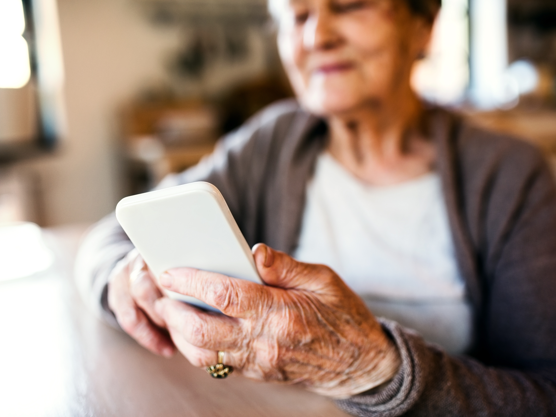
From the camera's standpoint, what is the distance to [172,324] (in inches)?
19.2

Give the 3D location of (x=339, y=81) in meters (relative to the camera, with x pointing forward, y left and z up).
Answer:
(0.78, -0.10, 0.21)

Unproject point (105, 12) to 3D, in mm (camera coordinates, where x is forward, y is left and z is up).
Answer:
(3024, 1106, 1259)

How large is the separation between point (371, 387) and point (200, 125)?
265cm

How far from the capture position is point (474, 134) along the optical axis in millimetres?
811

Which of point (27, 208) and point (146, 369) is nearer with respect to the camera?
point (146, 369)

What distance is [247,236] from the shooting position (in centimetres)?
88

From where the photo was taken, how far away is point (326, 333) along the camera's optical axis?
47 cm

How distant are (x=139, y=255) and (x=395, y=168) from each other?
49 cm

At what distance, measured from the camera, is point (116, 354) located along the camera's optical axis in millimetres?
598

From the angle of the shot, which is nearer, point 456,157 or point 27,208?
point 456,157

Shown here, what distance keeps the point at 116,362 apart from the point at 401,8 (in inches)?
27.3

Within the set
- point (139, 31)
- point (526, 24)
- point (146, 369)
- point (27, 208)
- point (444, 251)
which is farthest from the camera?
point (526, 24)

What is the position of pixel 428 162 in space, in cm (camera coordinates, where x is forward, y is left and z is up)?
(86, -27, 8)

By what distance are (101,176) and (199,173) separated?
8.06ft

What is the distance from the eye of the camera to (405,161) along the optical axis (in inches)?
33.9

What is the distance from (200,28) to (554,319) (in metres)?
3.23

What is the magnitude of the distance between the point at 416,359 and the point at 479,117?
342 cm

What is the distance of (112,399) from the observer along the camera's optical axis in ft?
1.61

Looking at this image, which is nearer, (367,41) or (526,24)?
(367,41)

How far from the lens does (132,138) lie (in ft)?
9.89

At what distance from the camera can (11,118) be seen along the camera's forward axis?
178 centimetres

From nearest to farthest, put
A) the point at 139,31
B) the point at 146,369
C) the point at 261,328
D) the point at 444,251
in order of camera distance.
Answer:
the point at 261,328 < the point at 146,369 < the point at 444,251 < the point at 139,31
